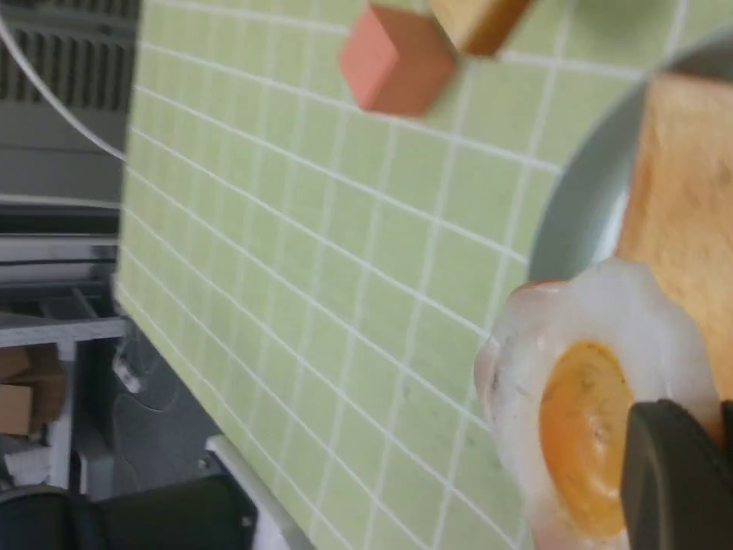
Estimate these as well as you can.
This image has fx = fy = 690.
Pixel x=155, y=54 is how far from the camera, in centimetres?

62.0 centimetres, roughly.

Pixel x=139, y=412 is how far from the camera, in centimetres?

Approximately 316.2 centimetres.

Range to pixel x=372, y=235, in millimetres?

The depth is 369 millimetres.

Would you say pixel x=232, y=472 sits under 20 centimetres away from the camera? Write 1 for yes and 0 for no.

0

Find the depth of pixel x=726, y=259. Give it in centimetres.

Approximately 18.9 centimetres.

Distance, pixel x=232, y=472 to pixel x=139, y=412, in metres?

Just about 2.856 metres.

